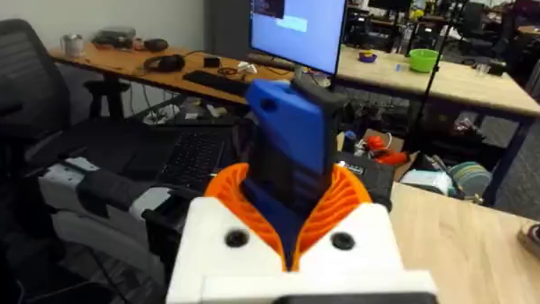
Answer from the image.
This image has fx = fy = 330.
Query: The point at [147, 99] is how far from the camera in meters?
Result: 3.00 m.
Query: Give me the range from the camera to the point at [392, 116]. (Unit: meters)
Result: 2.94 m.
Query: Tell me the distance between the point at [147, 99] and the point at [363, 106]. (Unit: meters)
Result: 2.03 m.
Query: Find the distance between the point at [134, 43] and the point at [517, 199]. (Unit: meters)
Result: 2.88 m.
Query: The point at [227, 27] closer than 5 m to the lens?
Result: Yes.
